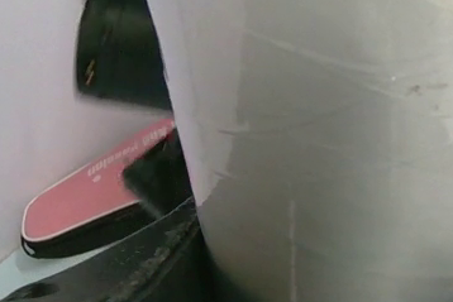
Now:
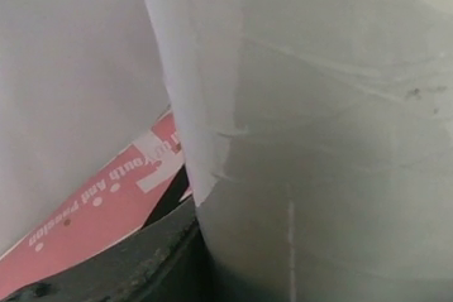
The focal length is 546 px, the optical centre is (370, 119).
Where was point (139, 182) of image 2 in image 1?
hidden
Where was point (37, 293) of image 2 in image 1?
on the gripper
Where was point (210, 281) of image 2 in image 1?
on the gripper
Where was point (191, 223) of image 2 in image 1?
on the gripper
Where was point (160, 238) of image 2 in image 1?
on the gripper
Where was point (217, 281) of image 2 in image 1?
on the gripper
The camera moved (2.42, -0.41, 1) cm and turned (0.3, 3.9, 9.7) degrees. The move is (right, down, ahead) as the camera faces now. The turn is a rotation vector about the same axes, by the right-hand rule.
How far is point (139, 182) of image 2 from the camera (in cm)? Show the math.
In image 1: hidden, so can't triangulate
Estimated depth ≈ 62.2 cm
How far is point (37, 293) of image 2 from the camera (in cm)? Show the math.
In image 1: it moves with the camera, so can't triangulate
Estimated depth ≈ 7.2 cm
